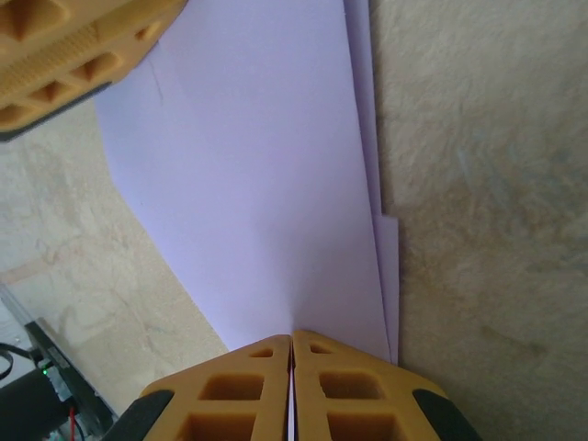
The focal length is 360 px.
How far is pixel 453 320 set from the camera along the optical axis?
6.2 centimetres

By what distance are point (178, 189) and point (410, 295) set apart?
70 mm

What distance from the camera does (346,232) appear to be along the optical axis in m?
0.070

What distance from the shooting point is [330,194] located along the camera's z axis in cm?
6.9

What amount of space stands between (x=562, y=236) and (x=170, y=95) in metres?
0.086

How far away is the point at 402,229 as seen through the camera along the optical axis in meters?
0.062

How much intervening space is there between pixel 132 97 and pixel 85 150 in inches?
2.02

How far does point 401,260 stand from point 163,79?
0.072m

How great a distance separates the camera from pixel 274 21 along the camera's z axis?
0.209 feet

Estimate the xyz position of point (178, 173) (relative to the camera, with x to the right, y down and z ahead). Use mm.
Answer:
(-32, -13, 101)

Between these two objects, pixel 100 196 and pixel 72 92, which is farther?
pixel 100 196

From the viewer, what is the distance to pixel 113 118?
115mm

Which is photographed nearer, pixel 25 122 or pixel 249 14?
pixel 249 14

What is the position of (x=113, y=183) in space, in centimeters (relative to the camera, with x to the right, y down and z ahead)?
(-6.6, -1.3, 13.4)

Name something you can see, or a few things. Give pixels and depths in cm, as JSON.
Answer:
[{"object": "paper", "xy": [247, 165], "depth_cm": 8.1}]

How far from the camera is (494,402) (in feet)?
0.203

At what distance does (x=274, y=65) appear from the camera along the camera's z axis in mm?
67

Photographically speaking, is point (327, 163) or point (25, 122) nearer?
point (327, 163)
